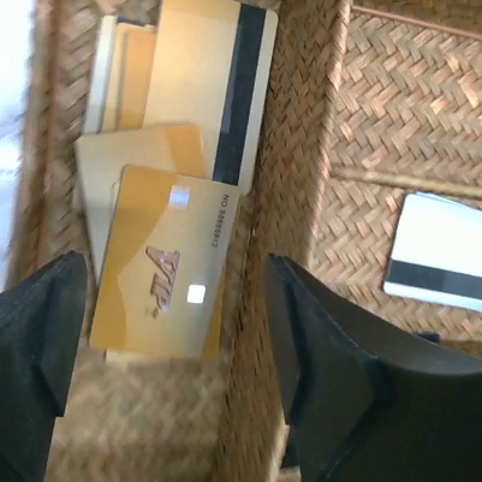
**Question:** Estimate the actual length of the tan card at (172, 224). A rough figure will do.
**Answer:** 0.08 m

**Question:** Would the tan card at (172, 224) go between two walls 0.08 m apart? (Y/N)
**Answer:** Y

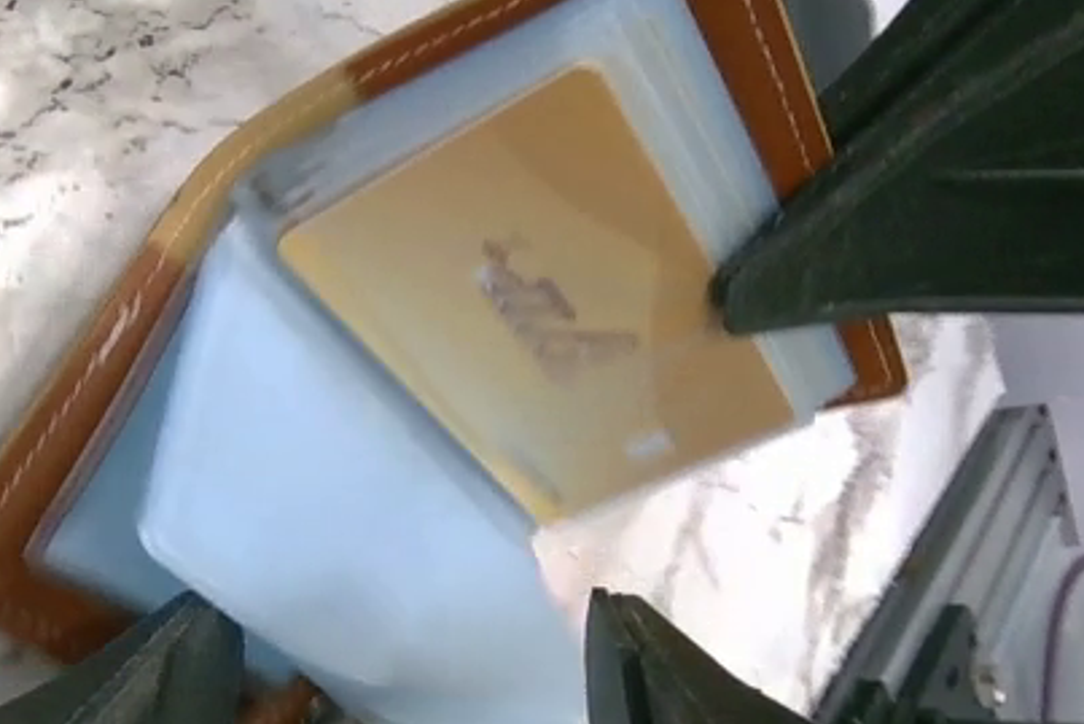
**Question:** Would the tan credit card at (523, 270) go between two walls 0.03 m apart? (Y/N)
**Answer:** N

